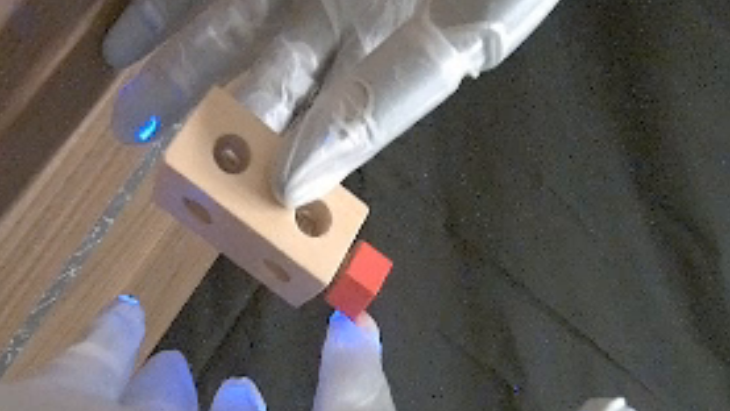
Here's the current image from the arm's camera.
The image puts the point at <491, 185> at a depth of 27.1 inches.
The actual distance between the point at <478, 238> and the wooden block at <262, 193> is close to 20.1 inches.
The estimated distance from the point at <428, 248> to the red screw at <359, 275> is 18.6 inches.
